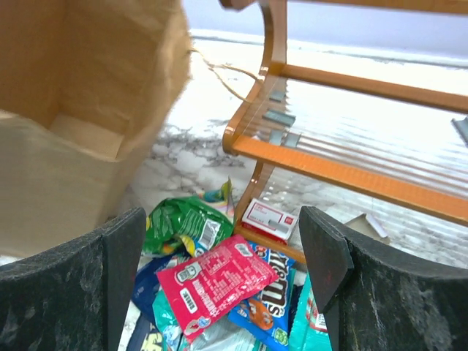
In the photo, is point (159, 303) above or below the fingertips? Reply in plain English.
Point (159, 303) appears below the fingertips in the photo.
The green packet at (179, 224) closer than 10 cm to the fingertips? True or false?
False.
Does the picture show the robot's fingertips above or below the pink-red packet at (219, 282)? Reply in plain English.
The robot's fingertips appear above the pink-red packet at (219, 282) in the picture.
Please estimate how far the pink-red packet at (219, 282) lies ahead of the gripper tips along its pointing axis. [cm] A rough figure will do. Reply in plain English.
The approach depth from the fingertips to the pink-red packet at (219, 282) is about 2 cm.
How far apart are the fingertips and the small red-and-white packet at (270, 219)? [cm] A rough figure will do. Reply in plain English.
The distance from the fingertips to the small red-and-white packet at (270, 219) is 25 cm.
